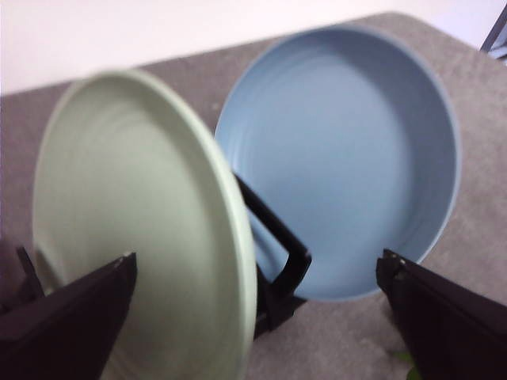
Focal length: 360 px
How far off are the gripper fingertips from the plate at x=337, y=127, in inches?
6.8 inches
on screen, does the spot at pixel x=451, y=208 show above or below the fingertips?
above
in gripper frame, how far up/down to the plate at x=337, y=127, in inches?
0.8 inches up
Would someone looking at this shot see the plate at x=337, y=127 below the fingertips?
no
